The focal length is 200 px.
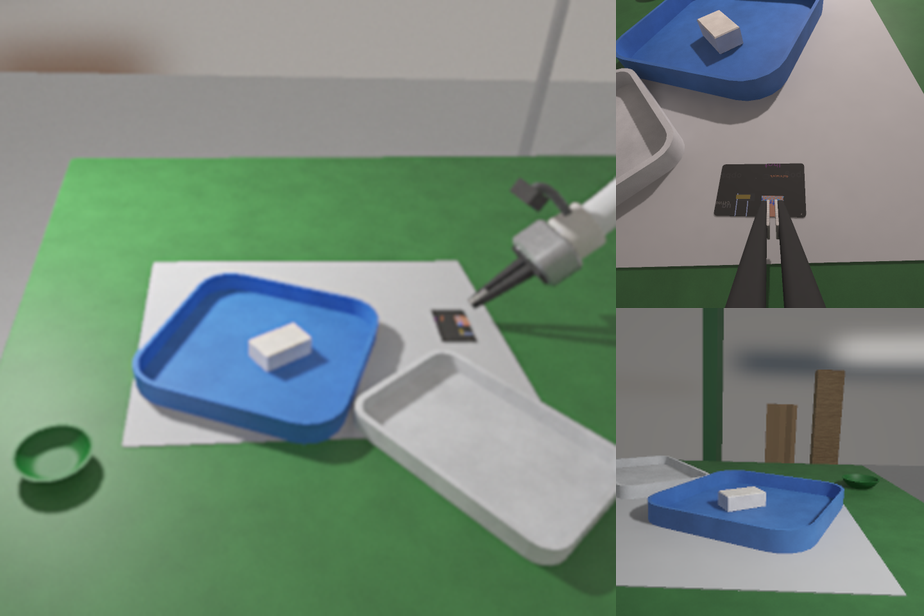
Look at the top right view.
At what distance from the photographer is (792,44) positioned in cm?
26.1

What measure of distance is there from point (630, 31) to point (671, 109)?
0.18m

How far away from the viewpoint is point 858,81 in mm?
257

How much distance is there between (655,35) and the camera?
1.223ft

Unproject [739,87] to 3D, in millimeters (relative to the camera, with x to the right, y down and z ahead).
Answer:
(-36, -80, 245)

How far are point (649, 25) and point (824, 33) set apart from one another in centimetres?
30.4

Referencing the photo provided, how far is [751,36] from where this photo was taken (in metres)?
0.33

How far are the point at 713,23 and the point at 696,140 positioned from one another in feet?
0.66

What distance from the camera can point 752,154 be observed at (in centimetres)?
22.0

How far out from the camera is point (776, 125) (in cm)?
23.7

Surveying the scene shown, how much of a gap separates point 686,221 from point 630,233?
55 mm

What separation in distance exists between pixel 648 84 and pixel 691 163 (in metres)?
0.17

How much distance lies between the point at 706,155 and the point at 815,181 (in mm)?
122

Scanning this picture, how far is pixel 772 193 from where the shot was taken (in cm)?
19.4

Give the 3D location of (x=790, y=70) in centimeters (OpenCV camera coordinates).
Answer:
(2.7, -11.2, 27.4)

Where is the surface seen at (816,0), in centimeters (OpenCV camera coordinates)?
(7.1, -23.3, 31.0)

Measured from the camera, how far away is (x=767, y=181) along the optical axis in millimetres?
201

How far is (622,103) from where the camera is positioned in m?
0.29
